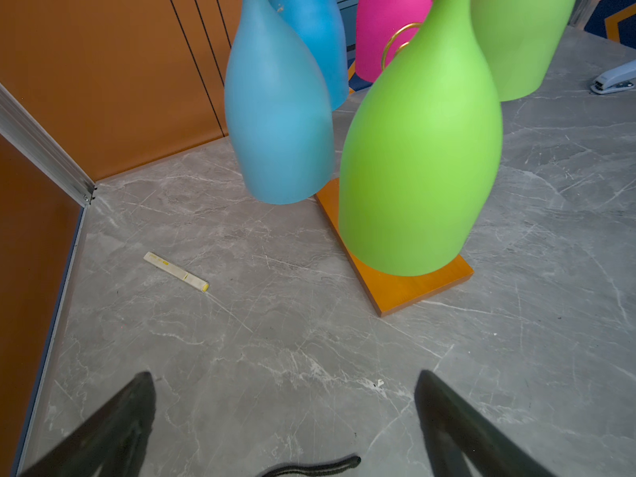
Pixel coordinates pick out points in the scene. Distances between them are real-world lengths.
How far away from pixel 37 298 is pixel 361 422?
51.2 centimetres

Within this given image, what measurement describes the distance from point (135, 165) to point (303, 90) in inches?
23.35

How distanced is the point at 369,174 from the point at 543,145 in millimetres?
487

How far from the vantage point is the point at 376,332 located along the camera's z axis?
0.33 metres

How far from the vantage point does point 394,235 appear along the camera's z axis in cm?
14.6

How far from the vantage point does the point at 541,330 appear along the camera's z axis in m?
0.32

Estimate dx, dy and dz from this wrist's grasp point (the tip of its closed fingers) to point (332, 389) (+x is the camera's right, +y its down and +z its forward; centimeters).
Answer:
(2.6, 10.5, 20.5)

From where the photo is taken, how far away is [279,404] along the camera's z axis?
11.55 inches

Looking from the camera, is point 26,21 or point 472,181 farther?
point 26,21

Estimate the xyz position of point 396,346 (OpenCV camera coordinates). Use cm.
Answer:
(8.7, 11.5, 32.0)

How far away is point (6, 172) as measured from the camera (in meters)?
0.39

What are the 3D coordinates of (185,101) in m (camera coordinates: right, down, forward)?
(-0.278, -0.267, 0.525)

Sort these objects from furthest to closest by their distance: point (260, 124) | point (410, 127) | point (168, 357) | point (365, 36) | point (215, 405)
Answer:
point (168, 357) → point (215, 405) → point (365, 36) → point (260, 124) → point (410, 127)

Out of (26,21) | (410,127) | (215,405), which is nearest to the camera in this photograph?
(410,127)

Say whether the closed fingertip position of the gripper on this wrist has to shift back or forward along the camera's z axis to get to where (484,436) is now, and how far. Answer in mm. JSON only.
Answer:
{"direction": "back", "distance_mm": 22}

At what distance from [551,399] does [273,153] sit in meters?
0.34

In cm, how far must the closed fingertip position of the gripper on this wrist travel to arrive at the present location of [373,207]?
8.8

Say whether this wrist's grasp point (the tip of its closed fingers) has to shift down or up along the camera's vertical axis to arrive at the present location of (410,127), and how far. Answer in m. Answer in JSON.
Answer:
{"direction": "up", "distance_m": 0.091}

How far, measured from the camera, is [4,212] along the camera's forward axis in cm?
37.1

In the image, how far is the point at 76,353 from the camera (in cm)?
33.5

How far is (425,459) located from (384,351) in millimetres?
92

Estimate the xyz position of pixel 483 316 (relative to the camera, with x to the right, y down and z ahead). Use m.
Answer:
(0.186, 0.083, 0.333)

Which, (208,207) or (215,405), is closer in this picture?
(215,405)

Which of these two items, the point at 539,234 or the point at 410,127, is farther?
the point at 539,234

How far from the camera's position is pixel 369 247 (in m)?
0.16

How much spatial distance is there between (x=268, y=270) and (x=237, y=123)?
0.802 feet

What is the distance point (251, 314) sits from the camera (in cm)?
35.0
